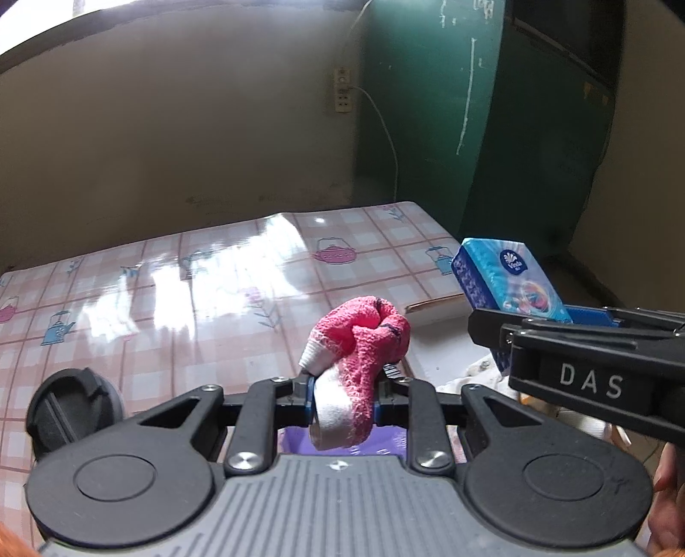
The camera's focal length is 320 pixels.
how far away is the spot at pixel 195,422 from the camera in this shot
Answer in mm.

The camera is 73 mm from the spot at pixel 195,422.

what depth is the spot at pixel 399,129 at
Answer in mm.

Around 808 mm.

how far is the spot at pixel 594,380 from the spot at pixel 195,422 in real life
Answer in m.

Best guess: 0.11 m.

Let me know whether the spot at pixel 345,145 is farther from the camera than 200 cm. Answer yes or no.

no

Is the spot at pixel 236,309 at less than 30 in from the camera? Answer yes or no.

yes

